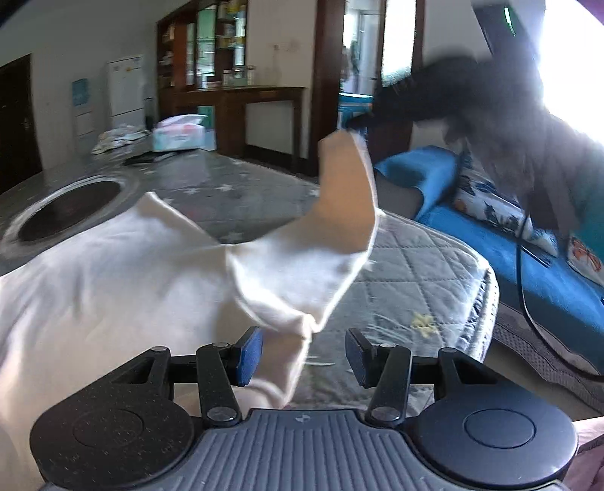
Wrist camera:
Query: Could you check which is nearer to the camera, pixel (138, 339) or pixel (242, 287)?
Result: pixel (138, 339)
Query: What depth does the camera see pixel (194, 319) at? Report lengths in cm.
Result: 19
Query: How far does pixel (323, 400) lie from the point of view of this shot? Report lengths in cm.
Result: 16
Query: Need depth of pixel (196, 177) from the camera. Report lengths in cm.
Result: 45
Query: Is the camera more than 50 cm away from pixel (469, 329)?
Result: no
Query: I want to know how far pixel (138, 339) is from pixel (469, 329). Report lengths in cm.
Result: 26
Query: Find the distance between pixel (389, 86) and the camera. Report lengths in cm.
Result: 17
